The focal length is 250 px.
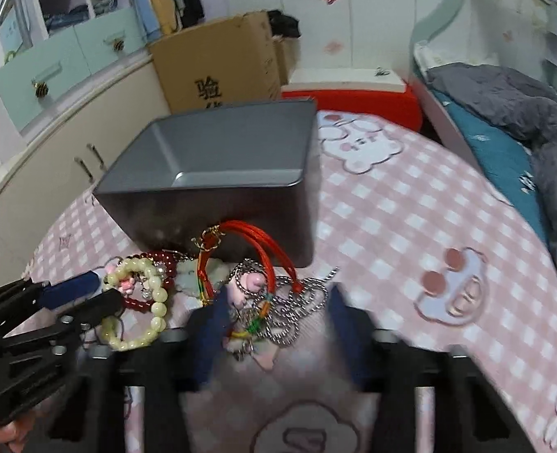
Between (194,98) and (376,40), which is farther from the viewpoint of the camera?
(376,40)

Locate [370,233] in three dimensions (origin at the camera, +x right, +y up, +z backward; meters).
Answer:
(0.062, -0.005, -0.164)

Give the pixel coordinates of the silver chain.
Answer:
(300, 306)

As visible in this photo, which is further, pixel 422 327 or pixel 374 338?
pixel 422 327

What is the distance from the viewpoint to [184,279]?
16.0 centimetres

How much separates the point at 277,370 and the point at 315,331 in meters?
0.03

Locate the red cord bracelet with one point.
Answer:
[263, 245]

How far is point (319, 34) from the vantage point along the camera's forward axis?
118.3 centimetres

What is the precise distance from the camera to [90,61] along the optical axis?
59.8cm

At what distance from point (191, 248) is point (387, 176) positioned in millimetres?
161

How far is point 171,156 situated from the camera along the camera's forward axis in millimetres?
219

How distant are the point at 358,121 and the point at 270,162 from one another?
0.378 feet

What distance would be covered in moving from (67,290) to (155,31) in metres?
1.21

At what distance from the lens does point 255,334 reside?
0.433 feet

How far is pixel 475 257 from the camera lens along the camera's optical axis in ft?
0.45

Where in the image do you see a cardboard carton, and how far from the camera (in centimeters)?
[222, 64], 80.3 centimeters

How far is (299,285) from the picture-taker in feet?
0.47

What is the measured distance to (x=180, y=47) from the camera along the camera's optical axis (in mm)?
744

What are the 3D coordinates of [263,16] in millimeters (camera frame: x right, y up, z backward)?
(-63, 908, -821)

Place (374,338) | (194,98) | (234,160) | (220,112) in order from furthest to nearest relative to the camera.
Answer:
(194,98) → (234,160) → (220,112) → (374,338)
